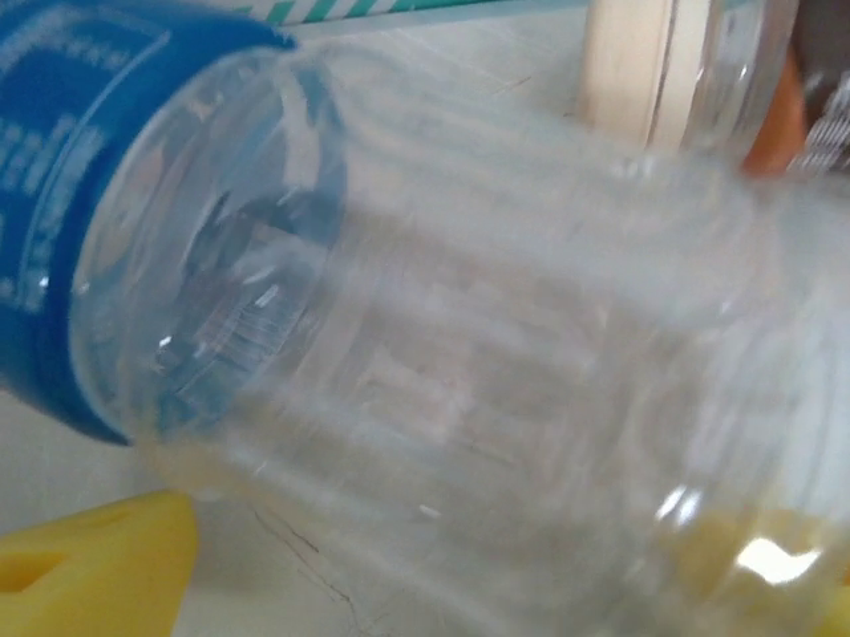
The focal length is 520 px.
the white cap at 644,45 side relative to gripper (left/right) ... right
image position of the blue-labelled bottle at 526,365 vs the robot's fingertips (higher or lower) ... higher
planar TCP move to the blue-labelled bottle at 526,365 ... 2.1 centimetres to the right; 1.9 centimetres up
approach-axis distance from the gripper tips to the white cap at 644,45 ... 6.0 centimetres
